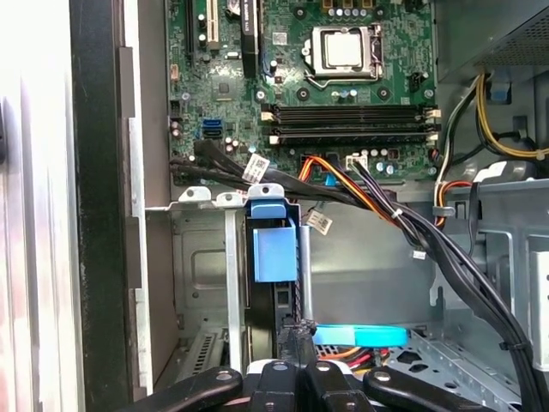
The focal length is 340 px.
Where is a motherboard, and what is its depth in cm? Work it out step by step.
Pixel: (283, 81)
Edges: (169, 91), (435, 91)
Apparent size = 435 - 169 = 266 px
Real size: about 24.4 cm
Distance from the camera = focal length * real size / apparent size = 340 * 24.4 / 266 = 31.2 cm
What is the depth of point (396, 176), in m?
0.315
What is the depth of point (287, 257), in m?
0.167
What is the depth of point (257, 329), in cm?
17.0
